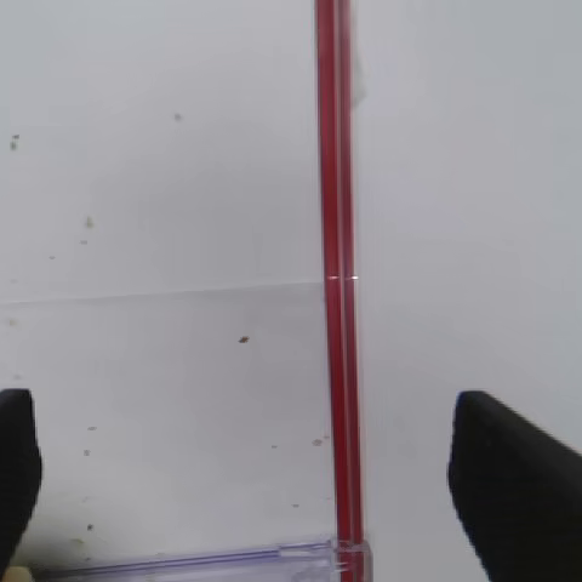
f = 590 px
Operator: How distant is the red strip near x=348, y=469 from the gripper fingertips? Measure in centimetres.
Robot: 13.0 centimetres
